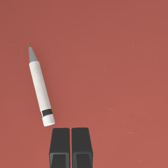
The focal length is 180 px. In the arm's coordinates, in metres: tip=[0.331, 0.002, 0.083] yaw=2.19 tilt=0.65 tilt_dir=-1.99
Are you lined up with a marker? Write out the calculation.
Marker: pixel (40, 89)
Spot straight below the gripper: (108, 125)
Error right in the picture ≈ -0.100 m
Error up in the picture ≈ 0.056 m
Picture right, in the arm's axes = (cos(yaw), sin(yaw)) = (cos(2.19), sin(2.19)) = (-0.580, 0.814)
Picture up, in the arm's axes = (-sin(yaw), cos(yaw)) = (-0.814, -0.580)
Move = error right × picture right + error up × picture up = -0.100 × (-0.580, 0.814) + 0.056 × (-0.814, -0.580) = (0.012, -0.114) m
Goal = tip + move = (0.331, 0.002) + (0.012, -0.114) = (0.343, -0.112) m
Distance to move = √(0.012² + (-0.114)²) = 0.115 m
Lined up (within 0.02 m)? 0.115 ≥ 0.02, so no
